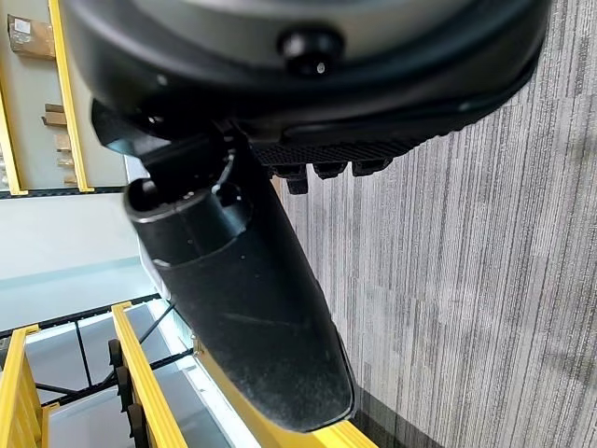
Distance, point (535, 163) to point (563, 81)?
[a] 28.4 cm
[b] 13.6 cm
b
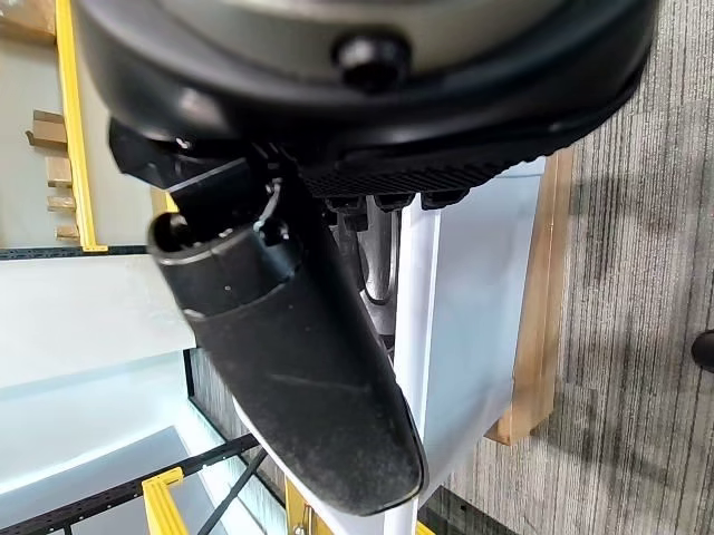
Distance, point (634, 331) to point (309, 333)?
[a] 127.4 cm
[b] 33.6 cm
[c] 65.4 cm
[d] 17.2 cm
c
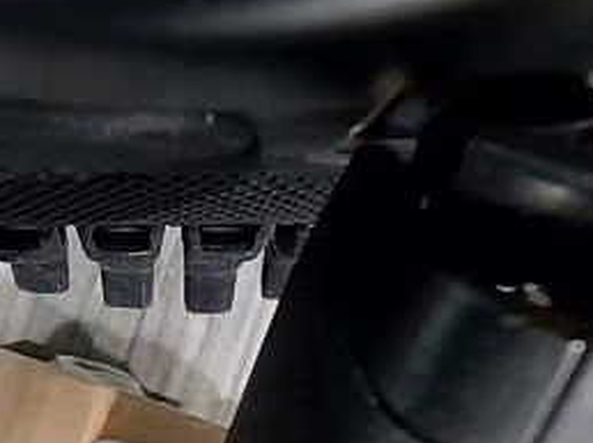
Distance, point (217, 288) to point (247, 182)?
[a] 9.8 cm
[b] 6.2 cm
a
